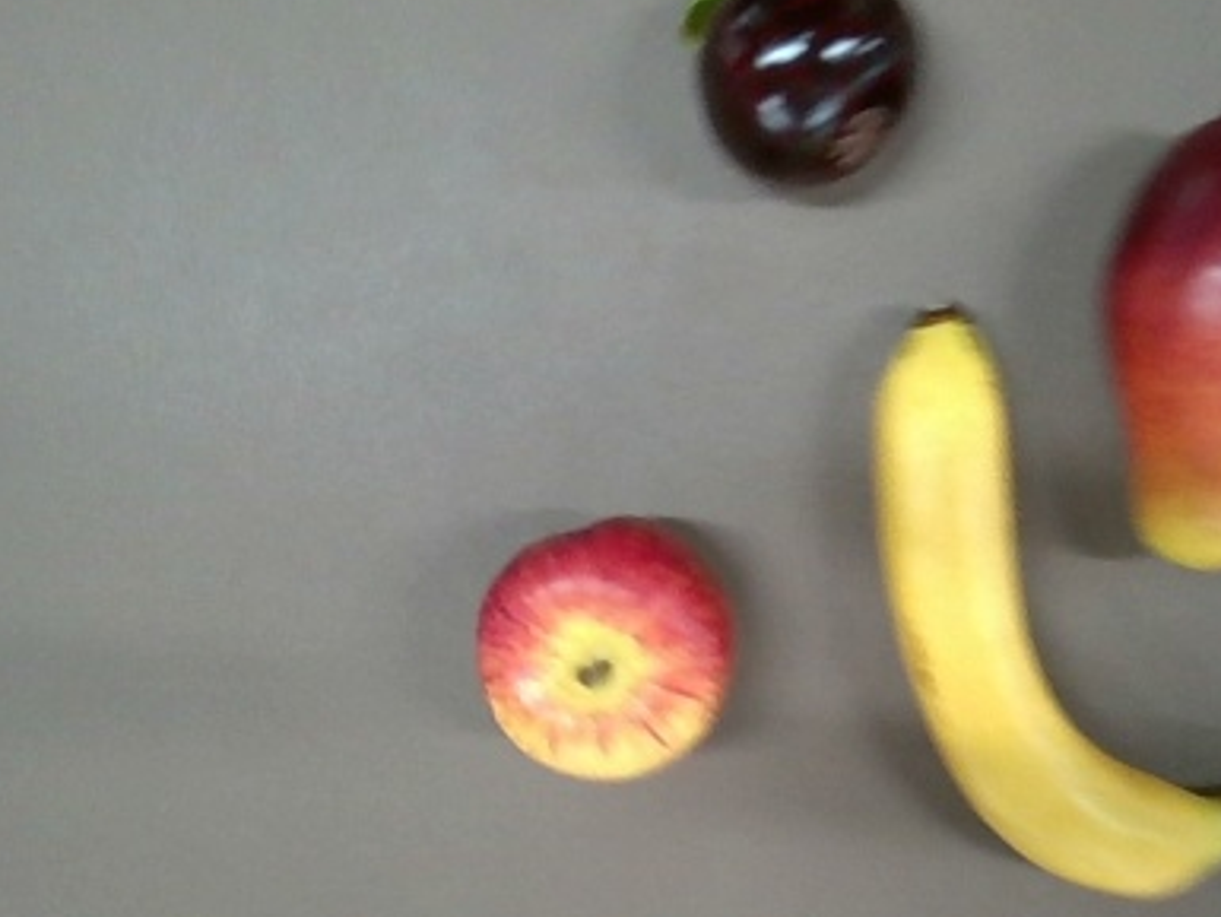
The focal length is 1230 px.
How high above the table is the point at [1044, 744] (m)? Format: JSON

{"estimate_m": 0.034}

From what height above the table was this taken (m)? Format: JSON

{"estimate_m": 0.379}

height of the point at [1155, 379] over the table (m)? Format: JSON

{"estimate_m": 0.043}

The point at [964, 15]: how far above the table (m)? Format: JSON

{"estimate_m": 0.000}

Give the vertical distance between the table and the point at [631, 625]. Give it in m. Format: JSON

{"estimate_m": 0.061}

